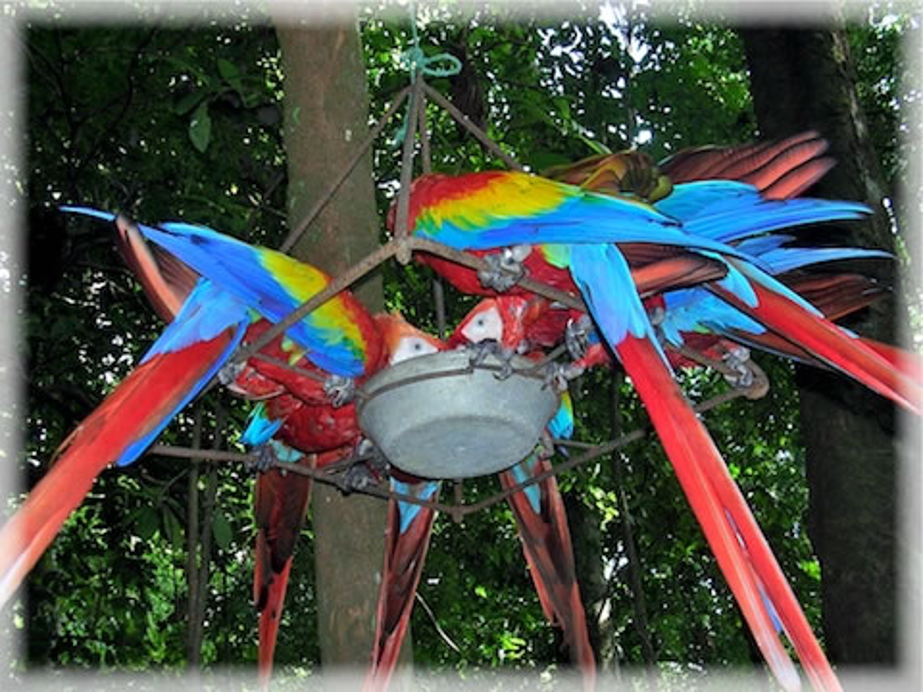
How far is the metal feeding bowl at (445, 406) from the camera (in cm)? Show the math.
Edge pixels: (358, 423), (558, 399)
Physical size ≈ 27.5 cm
Size in the image = √((558 − 358)² + (423 − 399)²) = 201 px
Focal length ≈ 1030 px
Distance from the camera = focal length × physical size ÷ size in the image = 1030 × 27.5 ÷ 201 = 140.9 cm
